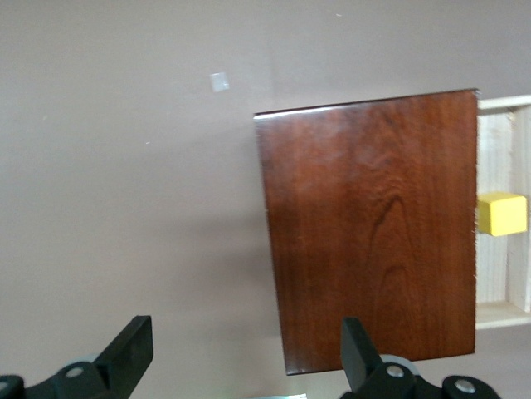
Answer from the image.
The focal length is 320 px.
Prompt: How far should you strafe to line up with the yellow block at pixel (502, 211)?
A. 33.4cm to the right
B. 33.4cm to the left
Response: A

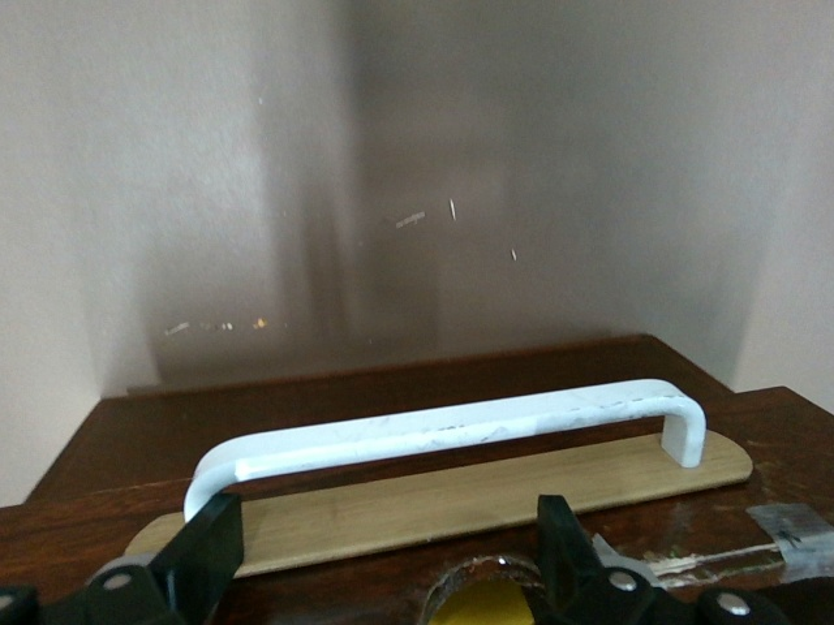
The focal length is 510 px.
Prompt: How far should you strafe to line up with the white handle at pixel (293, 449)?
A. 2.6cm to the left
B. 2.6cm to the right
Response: A

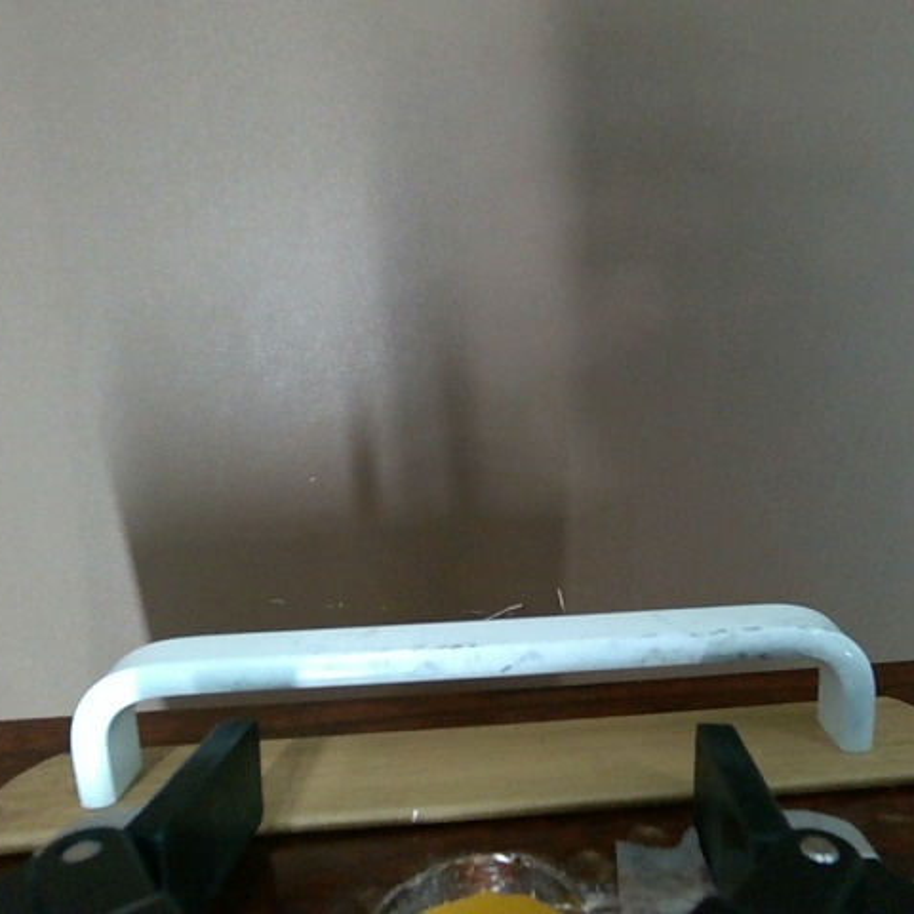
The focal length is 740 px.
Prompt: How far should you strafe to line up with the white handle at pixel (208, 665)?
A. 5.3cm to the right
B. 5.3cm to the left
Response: B

